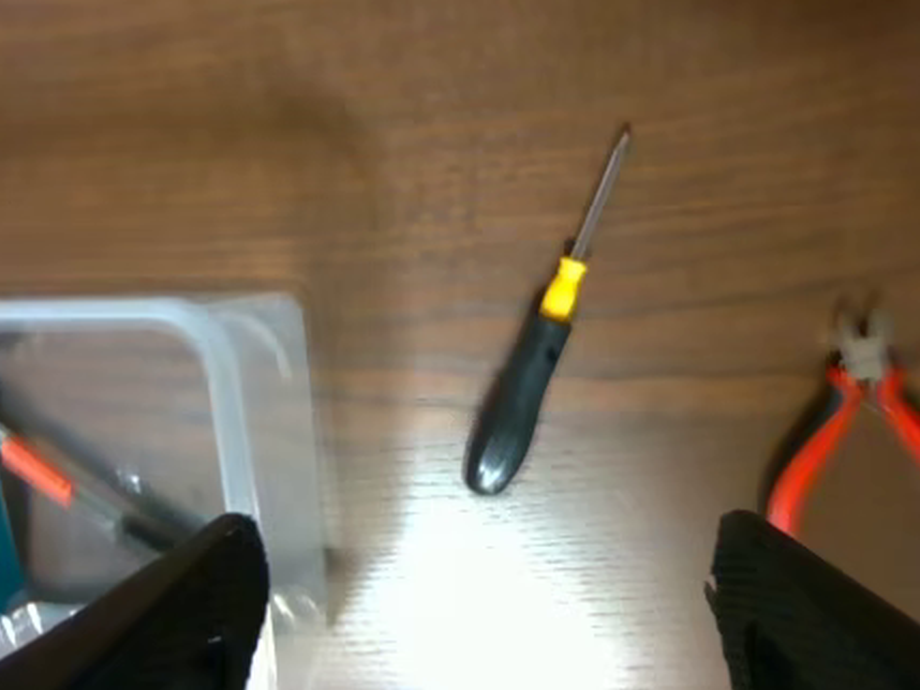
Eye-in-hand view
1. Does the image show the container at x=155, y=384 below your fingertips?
No.
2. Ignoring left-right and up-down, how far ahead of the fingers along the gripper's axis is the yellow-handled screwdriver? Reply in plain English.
Along where the gripper points, the separation between its tips and the yellow-handled screwdriver is 15.4 centimeters.
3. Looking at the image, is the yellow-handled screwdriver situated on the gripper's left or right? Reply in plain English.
Relative to my fingers, the yellow-handled screwdriver is on my right.
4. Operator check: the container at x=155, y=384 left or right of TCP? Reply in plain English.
The lateral correction needed for the container is to the left.
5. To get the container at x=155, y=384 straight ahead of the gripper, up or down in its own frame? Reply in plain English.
In gripper coordinates, pointing straight at the container at x=155, y=384 requires the gripper to move down.
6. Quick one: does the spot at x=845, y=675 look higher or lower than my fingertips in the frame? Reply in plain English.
The spot at x=845, y=675 is lower in the frame.
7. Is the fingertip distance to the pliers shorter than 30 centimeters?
yes
